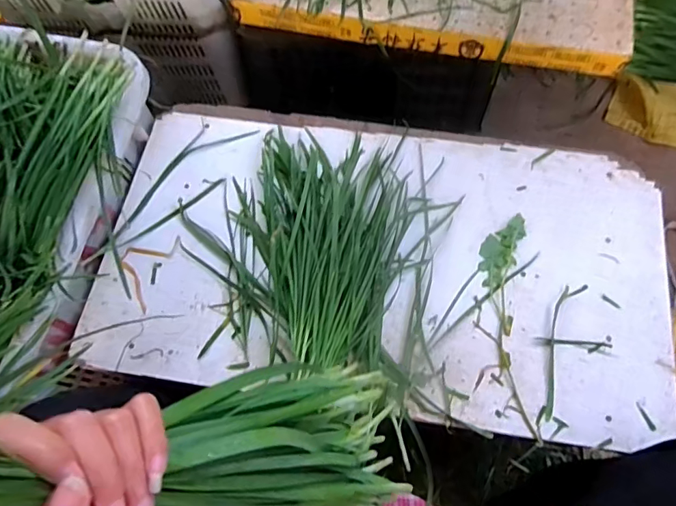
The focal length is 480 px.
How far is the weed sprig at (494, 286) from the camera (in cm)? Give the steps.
Edge pixels: (520, 214), (533, 440)
True span ≈ 27.7 cm
Span in pixels = √((533 - 520)² + (440 - 214)²) = 226 px
Distance from the camera = focal length · true span / span in pixels = 480 · 27.7 / 226 = 58.8 cm
